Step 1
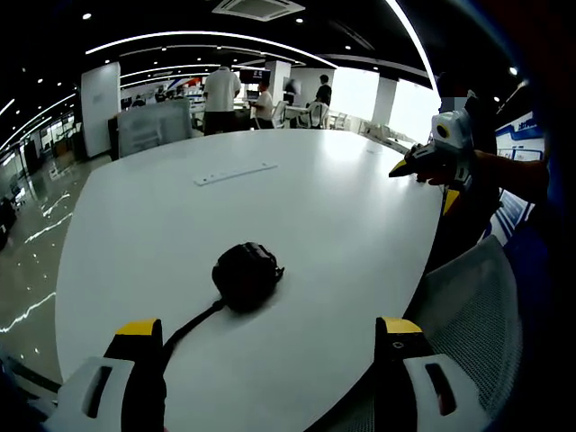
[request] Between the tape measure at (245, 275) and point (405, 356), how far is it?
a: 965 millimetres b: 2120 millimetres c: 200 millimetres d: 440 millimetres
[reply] c
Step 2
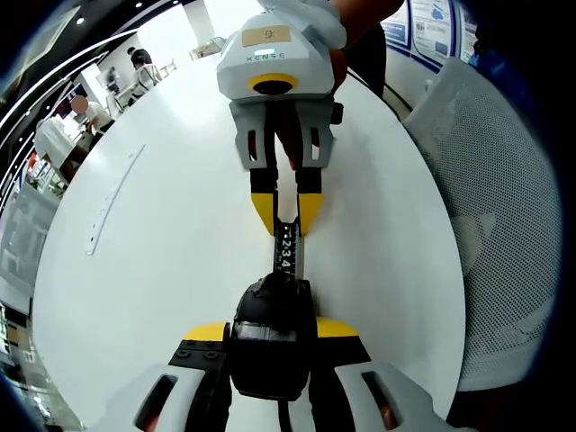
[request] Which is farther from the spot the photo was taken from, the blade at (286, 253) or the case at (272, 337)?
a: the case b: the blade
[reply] b
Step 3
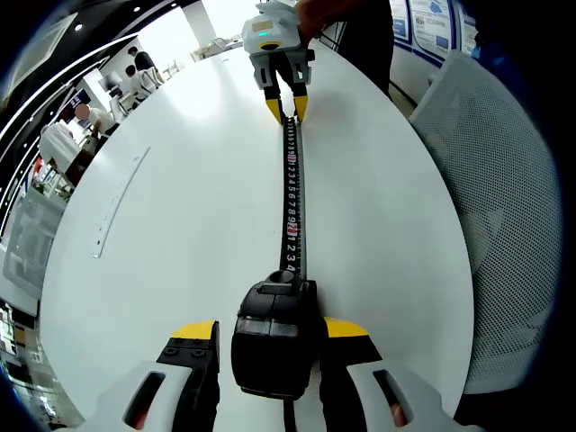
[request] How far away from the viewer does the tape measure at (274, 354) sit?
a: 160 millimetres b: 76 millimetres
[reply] b
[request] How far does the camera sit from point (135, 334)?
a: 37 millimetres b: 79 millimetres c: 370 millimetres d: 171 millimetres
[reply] d
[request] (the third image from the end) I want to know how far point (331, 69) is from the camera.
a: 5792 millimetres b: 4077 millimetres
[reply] b
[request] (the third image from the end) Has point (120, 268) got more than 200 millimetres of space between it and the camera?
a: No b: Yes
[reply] b
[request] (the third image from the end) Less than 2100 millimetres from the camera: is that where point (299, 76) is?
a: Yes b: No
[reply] b
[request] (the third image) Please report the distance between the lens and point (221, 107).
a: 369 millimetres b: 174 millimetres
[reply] a
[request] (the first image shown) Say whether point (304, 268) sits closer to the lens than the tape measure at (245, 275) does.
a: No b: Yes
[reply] a
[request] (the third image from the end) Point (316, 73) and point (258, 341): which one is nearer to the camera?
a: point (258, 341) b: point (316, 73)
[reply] a
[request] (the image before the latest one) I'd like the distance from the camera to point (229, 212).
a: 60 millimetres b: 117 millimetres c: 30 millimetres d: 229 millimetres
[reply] d
